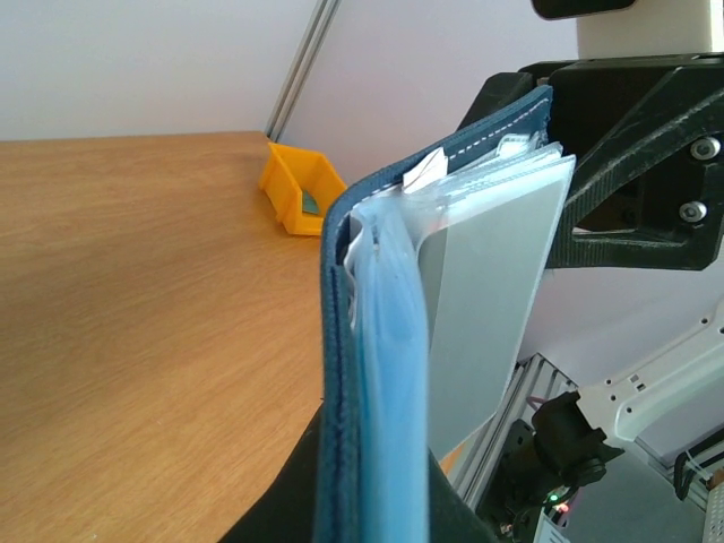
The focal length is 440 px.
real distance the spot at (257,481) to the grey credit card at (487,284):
39.0 cm
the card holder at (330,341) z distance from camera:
7.4 cm
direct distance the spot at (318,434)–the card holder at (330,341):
1.6 cm
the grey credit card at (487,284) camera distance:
10.7 cm
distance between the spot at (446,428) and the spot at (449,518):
7.6 cm
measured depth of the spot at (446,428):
12.6 cm
